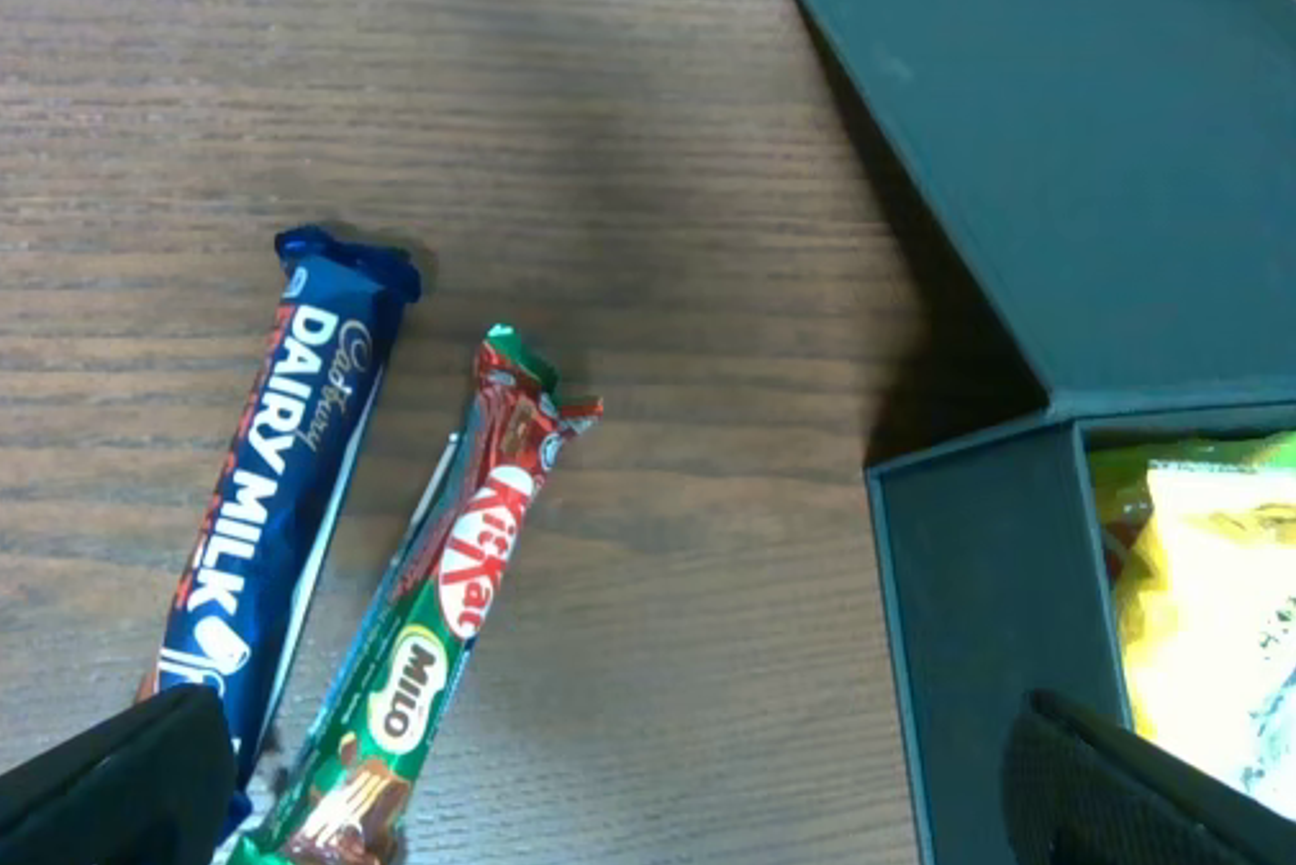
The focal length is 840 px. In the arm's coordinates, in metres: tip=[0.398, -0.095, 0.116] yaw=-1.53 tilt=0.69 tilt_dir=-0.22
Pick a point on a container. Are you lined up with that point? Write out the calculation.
Container: at (989, 645)
Where the gripper would land if lowered vertically: (502, 663)
Gap right in the picture ≈ 0.113 m
Gap up in the picture ≈ 0.006 m
Picture right, in the arm's axes = (cos(yaw), sin(yaw)) = (cos(-1.53), sin(-1.53)) = (0.041, -0.999)
Picture up, in the arm's axes = (-sin(yaw), cos(yaw)) = (0.999, 0.041)
Move = gap right × picture right + gap up × picture up = 0.113 × (0.041, -0.999) + 0.006 × (0.999, 0.041) = (0.011, -0.113) m
Goal = tip + move = (0.398, -0.095) + (0.011, -0.113) = (0.409, -0.208) m
Distance to move = √(0.011² + (-0.113)²) = 0.114 m
Lined up (within 0.02 m)? 0.114 ≥ 0.02, so no
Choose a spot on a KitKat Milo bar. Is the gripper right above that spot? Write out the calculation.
KitKat Milo bar: at (434, 655)
Where the gripper would land if lowered vertically: (502, 663)
Gap right in the picture ≈ -0.018 m
Gap up in the picture ≈ 0.004 m
Picture right, in the arm's axes = (cos(yaw), sin(yaw)) = (cos(-1.53), sin(-1.53)) = (0.041, -0.999)
Picture up, in the arm's axes = (-sin(yaw), cos(yaw)) = (0.999, 0.041)
Move = gap right × picture right + gap up × picture up = -0.018 × (0.041, -0.999) + 0.004 × (0.999, 0.041) = (0.003, 0.018) m
Goal = tip + move = (0.398, -0.095) + (0.003, 0.018) = (0.401, -0.077) m
Distance to move = √(0.003² + 0.018²) = 0.018 m
Lined up (within 0.02 m)? 0.018 < 0.02, so yes
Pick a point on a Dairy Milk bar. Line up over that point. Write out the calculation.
Dairy Milk bar: at (283, 530)
Where the gripper would land if lowered vertically: (502, 663)
Gap right in the picture ≈ -0.053 m
Gap up in the picture ≈ 0.031 m
Picture right, in the arm's axes = (cos(yaw), sin(yaw)) = (cos(-1.53), sin(-1.53)) = (0.041, -0.999)
Picture up, in the arm's axes = (-sin(yaw), cos(yaw)) = (0.999, 0.041)
Move = gap right × picture right + gap up × picture up = -0.053 × (0.041, -0.999) + 0.031 × (0.999, 0.041) = (0.029, 0.054) m
Goal = tip + move = (0.398, -0.095) + (0.029, 0.054) = (0.427, -0.041) m
Distance to move = √(0.029² + 0.054²) = 0.061 m
Lined up before the move (within 0.02 m)? 0.061 ≥ 0.02, so no
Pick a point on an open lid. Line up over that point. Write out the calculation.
Open lid: at (1140, 183)
Where the gripper would land if lowered vertically: (502, 663)
Gap right in the picture ≈ 0.159 m
Gap up in the picture ≈ 0.126 m
Picture right, in the arm's axes = (cos(yaw), sin(yaw)) = (cos(-1.53), sin(-1.53)) = (0.041, -0.999)
Picture up, in the arm's axes = (-sin(yaw), cos(yaw)) = (0.999, 0.041)
Move = gap right × picture right + gap up × picture up = 0.159 × (0.041, -0.999) + 0.126 × (0.999, 0.041) = (0.132, -0.154) m
Goal = tip + move = (0.398, -0.095) + (0.132, -0.154) = (0.530, -0.249) m
Distance to move = √(0.132² + (-0.154)²) = 0.203 m
Lined up before the move (within 0.02 m)? 0.203 ≥ 0.02, so no
